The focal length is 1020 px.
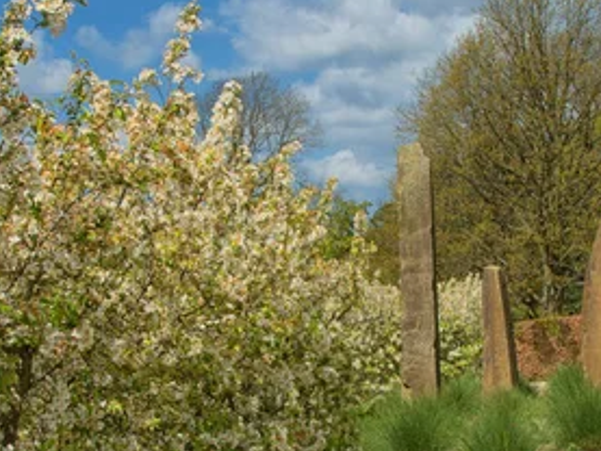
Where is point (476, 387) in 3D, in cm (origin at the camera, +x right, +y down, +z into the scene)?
(246, 227, 1423)

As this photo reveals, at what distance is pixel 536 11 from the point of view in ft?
89.9

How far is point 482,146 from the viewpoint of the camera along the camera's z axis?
91.4 ft

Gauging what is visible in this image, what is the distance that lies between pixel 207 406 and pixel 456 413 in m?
7.15

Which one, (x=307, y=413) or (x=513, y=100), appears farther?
(x=513, y=100)

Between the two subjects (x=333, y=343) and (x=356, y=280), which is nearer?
(x=333, y=343)

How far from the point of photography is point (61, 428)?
4452 mm

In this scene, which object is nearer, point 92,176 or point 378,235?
point 92,176

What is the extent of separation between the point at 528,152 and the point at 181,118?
73.8 feet

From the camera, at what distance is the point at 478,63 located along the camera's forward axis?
28036 millimetres

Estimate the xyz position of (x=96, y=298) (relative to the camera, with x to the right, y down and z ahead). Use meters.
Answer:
(-0.92, 0.33, 4.62)

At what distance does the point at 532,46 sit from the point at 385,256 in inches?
289

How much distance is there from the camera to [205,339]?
229 inches

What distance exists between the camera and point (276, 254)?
6988mm

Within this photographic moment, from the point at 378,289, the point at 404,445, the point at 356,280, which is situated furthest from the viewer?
the point at 378,289

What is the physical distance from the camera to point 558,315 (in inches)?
1055

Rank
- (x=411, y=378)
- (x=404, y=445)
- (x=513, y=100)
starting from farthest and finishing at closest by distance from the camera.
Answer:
(x=513, y=100) → (x=411, y=378) → (x=404, y=445)

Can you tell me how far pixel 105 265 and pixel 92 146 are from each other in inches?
22.0

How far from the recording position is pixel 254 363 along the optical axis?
254 inches

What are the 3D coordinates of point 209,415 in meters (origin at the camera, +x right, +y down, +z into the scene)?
(-0.52, 1.09, 5.82)

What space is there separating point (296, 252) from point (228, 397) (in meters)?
1.40

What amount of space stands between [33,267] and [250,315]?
2.21 metres

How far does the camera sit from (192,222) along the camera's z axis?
585 cm
